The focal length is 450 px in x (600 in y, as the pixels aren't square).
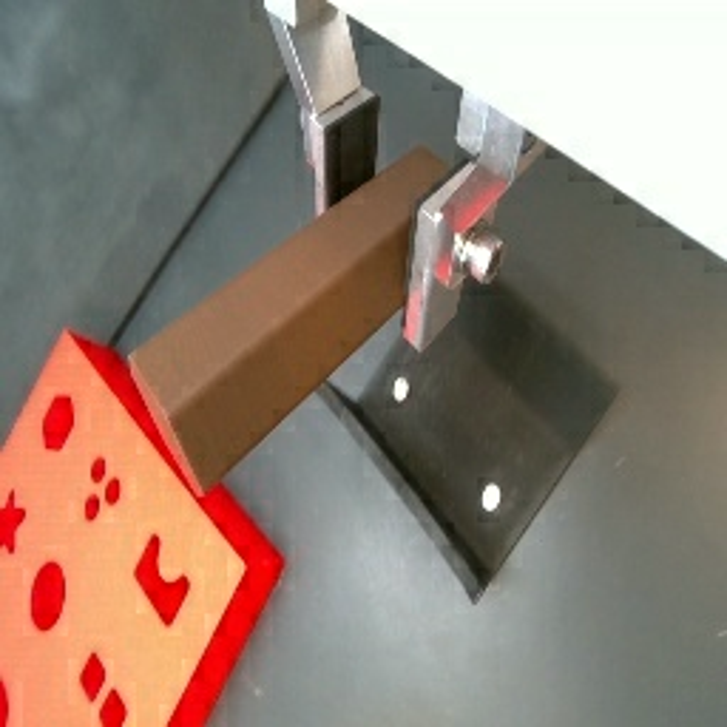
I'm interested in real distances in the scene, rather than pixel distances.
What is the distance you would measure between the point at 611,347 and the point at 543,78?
0.771 ft

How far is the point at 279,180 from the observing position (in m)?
0.376

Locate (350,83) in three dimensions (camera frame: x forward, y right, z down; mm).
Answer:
(147, -1, -70)

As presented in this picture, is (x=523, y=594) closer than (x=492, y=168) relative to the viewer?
No

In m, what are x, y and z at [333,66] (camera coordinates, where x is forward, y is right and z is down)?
(0.142, -0.007, -0.072)

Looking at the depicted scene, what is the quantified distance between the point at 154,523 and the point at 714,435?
1.104 ft

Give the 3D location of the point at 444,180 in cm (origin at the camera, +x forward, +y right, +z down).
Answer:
(12.4, 2.5, -3.9)

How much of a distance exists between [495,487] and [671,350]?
0.116m

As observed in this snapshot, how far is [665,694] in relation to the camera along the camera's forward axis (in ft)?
0.739

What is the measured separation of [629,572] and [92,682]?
339 millimetres

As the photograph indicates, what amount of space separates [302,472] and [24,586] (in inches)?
8.52

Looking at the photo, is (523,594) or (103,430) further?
(103,430)

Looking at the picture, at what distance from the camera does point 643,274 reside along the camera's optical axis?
26.6 cm

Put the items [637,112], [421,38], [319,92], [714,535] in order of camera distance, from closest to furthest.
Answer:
[637,112]
[421,38]
[319,92]
[714,535]

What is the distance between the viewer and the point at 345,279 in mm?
129

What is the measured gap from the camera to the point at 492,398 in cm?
27.5

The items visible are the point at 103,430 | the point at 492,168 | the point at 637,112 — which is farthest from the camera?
the point at 103,430

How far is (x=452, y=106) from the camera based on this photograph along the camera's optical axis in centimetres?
33.2

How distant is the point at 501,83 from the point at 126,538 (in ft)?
1.033

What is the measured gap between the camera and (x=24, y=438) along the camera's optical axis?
35.5cm

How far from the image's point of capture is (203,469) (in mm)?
113

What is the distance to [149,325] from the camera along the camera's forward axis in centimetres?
39.7
